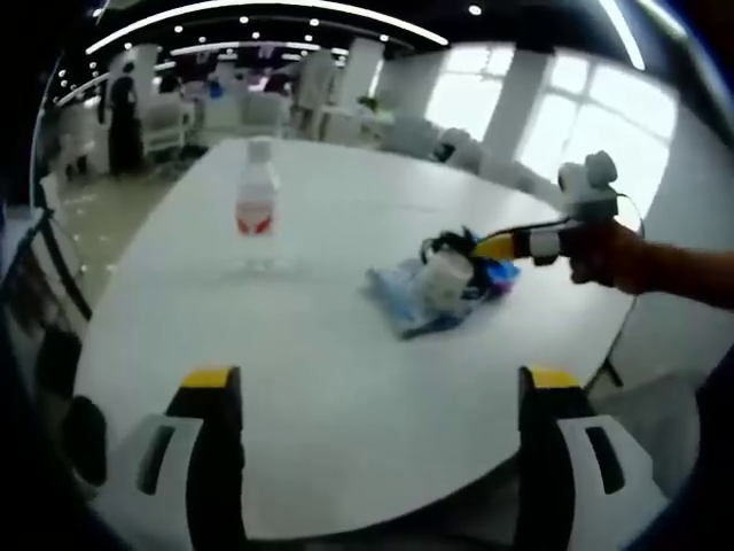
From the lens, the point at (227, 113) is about 2485 millimeters away.
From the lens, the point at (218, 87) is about 2156 millimeters away.
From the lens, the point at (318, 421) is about 187 millimeters away.
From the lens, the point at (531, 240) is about 200 millimeters away.
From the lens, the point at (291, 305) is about 284 millimeters away.
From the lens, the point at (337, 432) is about 184 millimeters away.
